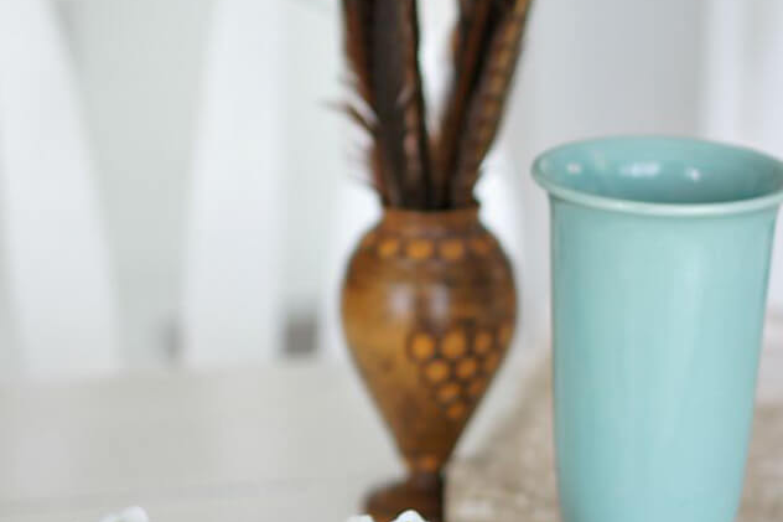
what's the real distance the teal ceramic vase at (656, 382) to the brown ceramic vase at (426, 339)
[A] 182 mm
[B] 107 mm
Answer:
A
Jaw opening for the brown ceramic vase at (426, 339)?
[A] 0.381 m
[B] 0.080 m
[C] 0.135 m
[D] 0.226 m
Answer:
B
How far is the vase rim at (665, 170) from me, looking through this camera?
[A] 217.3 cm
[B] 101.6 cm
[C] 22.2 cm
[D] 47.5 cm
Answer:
B
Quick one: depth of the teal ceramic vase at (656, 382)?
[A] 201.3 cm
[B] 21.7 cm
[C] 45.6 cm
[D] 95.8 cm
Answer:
D
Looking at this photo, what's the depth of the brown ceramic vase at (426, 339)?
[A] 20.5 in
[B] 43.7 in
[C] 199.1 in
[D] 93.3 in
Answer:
B
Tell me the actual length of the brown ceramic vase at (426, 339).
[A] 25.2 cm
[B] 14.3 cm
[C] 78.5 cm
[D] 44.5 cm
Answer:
B
